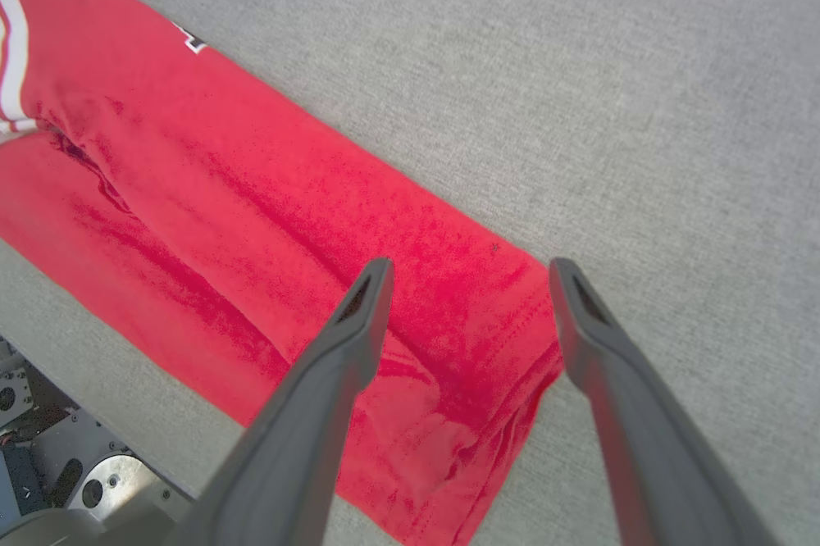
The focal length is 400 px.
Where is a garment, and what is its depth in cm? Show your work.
Location: (205, 212)
Endpoints: (148, 355), (306, 113)
Size in the image = √((306 - 148)² + (355 - 113)²) = 289 px
Actual size ≈ 13.8 cm
Depth = focal length × actual size / size in the image = 400 × 13.8 / 289 = 19.1 cm
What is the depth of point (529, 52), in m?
0.199
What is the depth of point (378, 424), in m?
0.165
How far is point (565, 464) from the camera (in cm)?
16.3
